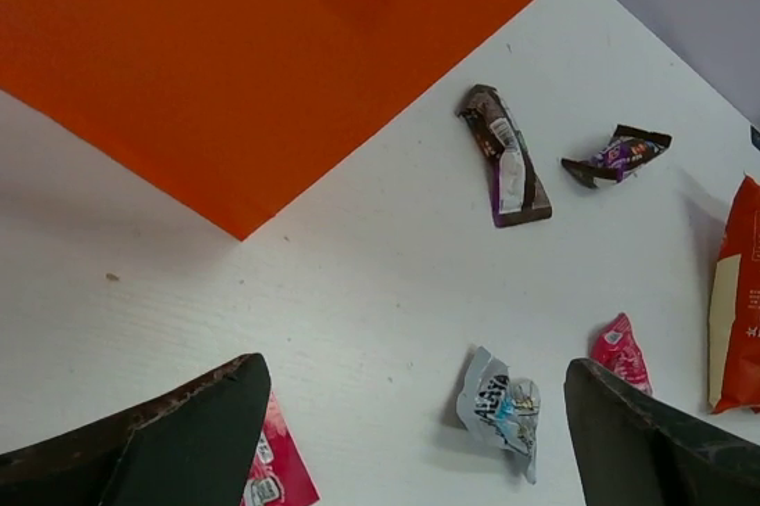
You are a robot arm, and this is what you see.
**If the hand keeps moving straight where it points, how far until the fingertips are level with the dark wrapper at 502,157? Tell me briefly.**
Approx. 12.2 inches.

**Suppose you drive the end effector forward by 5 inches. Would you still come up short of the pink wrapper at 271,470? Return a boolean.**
false

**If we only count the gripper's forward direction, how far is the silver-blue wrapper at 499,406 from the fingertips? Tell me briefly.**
Looks like 5.1 inches.

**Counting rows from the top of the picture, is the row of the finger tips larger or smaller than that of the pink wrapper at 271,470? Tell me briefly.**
The row number is smaller for the finger tips.

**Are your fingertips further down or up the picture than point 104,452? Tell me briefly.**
In the picture, the fingertips appear further up.

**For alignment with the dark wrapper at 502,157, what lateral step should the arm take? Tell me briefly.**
2.4 inches right, approximately.

